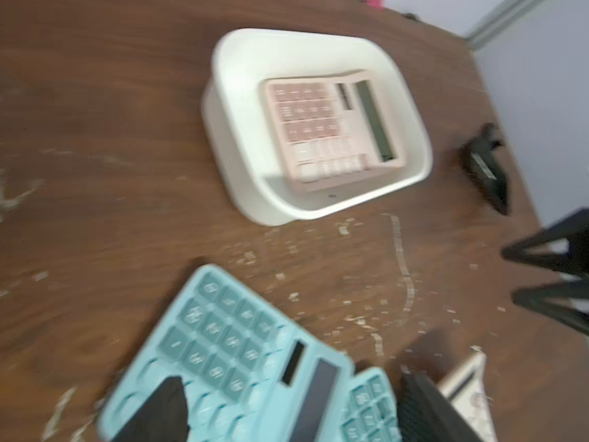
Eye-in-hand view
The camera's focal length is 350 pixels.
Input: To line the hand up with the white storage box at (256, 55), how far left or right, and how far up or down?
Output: Left: 0.030 m, then up: 0.052 m
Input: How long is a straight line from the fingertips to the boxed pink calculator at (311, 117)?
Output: Around 0.298 m
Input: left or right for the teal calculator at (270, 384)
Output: Left
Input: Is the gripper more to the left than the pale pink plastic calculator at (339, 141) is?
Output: Yes
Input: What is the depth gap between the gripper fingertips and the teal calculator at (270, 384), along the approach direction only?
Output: Around 0.106 m
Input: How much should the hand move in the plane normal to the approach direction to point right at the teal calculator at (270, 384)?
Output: Left: 0.014 m, then down: 0.141 m
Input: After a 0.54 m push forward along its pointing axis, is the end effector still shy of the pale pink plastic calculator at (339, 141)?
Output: No
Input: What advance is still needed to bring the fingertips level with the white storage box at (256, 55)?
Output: Around 0.279 m
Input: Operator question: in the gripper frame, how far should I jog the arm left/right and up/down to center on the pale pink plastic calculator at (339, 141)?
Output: Right: 0.054 m, then down: 0.031 m
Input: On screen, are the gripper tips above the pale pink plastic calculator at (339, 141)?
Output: No
